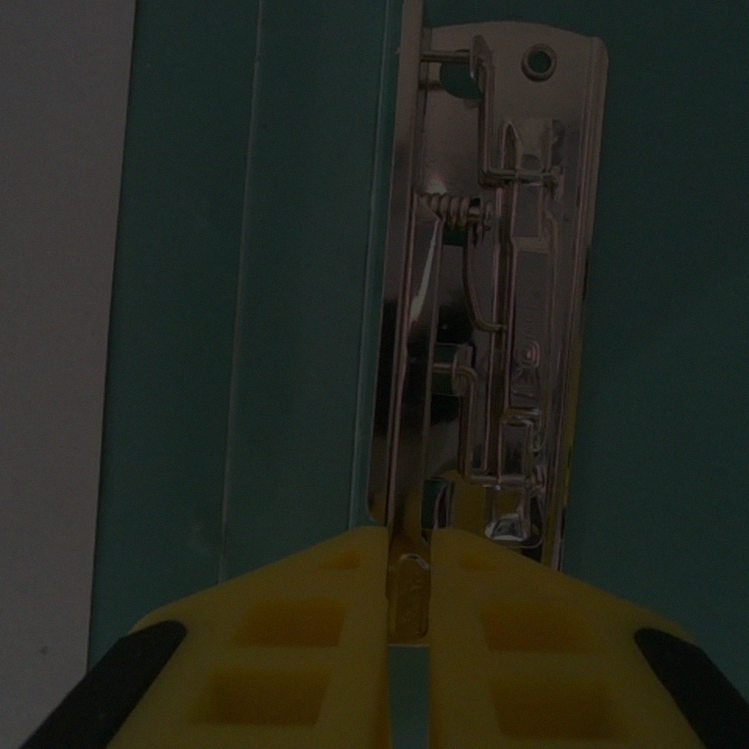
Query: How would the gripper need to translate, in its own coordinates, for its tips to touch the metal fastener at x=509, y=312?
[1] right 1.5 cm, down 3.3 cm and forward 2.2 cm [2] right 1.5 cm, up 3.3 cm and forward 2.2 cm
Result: 2
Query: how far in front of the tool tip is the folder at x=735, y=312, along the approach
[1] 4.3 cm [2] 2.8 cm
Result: 2
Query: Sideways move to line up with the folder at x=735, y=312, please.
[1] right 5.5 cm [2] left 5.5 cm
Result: 1
